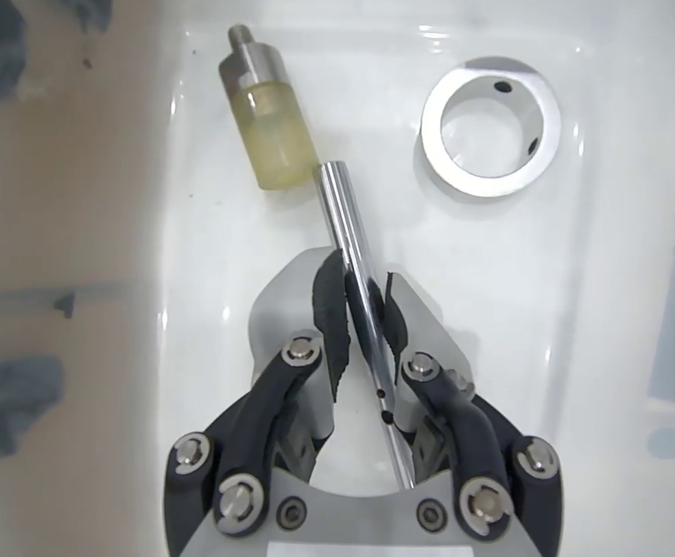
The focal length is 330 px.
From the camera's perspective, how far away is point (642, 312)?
0.121m

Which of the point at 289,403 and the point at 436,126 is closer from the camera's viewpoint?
the point at 289,403

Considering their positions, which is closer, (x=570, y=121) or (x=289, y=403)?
(x=289, y=403)

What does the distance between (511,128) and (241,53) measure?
0.335 feet

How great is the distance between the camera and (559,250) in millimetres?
124

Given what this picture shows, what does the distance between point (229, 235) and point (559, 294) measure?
0.139 m

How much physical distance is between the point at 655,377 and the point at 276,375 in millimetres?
154

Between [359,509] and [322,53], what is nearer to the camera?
[359,509]

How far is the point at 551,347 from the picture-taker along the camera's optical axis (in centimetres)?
12.7

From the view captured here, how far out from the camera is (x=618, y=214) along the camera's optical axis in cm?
12.0

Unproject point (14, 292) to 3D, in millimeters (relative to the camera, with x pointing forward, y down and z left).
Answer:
(99, 4, 97)

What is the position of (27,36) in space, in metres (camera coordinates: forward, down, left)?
(0.090, -0.069, 0.088)

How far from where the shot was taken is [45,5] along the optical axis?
92mm

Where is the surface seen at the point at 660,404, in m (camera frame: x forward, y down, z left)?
(0.122, 0.053, -0.136)

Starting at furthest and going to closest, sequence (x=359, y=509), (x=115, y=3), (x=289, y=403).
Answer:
1. (x=115, y=3)
2. (x=289, y=403)
3. (x=359, y=509)

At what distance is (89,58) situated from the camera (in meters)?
0.111

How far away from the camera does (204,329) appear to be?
0.148m

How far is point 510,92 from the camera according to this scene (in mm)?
113

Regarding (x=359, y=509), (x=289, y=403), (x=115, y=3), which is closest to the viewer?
(x=359, y=509)

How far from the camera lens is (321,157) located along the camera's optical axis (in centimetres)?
13.6

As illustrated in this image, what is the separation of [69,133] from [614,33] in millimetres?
200

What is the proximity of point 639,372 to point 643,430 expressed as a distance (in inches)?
1.04

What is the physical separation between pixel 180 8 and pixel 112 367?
0.155 m
